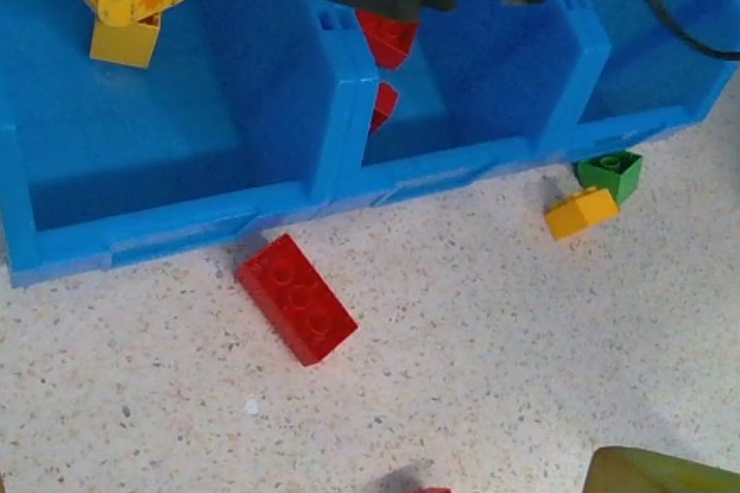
Is the blue tray at <117, 166> to the right of the fingers? Return a boolean.
false
From the gripper, is the yellow-orange lego at <593, 206> toward the right or left edge of the image?
right
On screen, relative to the red lego at <282, 282>, is the yellow-orange lego at <593, 206> up or down?
up
So if the blue tray at <117, 166> were to go to where the red lego at <282, 282> is, what's that move in the camera's left/right, up/down and forward/back? [inches]
right 3, down 2, back 0
